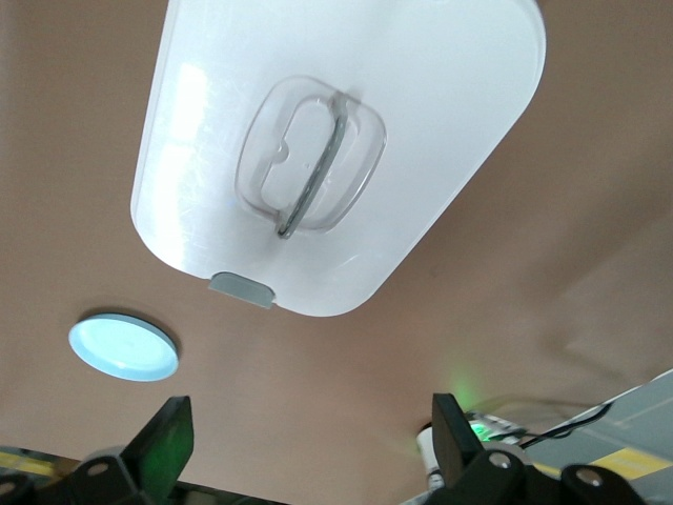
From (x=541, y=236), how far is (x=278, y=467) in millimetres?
917

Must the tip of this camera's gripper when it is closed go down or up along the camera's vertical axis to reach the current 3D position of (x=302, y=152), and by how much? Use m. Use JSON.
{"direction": "up", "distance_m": 0.137}

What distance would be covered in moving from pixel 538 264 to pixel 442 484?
48.7 cm

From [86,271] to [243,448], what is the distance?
2.062ft

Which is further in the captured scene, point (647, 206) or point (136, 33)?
point (647, 206)

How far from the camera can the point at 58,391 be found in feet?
2.85

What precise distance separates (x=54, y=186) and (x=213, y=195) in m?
0.32

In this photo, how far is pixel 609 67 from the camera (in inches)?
15.82

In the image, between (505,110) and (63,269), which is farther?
(63,269)

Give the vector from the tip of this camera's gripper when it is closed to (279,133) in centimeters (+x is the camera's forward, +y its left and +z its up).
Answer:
(13.4, 3.3, 14.8)

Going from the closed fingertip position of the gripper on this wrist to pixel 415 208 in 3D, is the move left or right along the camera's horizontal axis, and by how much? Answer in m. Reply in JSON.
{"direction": "right", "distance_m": 0.075}

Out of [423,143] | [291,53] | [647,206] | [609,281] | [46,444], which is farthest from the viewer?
[46,444]

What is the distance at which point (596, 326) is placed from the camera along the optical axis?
0.66 metres

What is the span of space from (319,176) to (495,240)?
1.100 ft

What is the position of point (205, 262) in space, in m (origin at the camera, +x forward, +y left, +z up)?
(0.383, 0.125, -0.008)

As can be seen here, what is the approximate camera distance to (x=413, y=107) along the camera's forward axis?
0.919 feet

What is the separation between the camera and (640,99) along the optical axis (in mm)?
421

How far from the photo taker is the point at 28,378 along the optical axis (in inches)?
33.01

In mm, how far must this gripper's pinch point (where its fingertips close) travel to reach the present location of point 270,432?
877

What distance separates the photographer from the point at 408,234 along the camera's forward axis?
35.6cm

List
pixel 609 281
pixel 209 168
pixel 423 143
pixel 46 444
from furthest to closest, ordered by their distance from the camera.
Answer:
pixel 46 444
pixel 609 281
pixel 209 168
pixel 423 143

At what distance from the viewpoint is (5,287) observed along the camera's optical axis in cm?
65.2

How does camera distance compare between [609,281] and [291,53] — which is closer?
[291,53]

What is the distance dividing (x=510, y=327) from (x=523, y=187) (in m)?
0.27

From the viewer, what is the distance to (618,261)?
0.57 meters

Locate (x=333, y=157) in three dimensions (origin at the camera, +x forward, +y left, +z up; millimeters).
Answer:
(301, 4, 72)

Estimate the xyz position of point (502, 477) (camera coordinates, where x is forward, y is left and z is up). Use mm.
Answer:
(97, -39, -54)
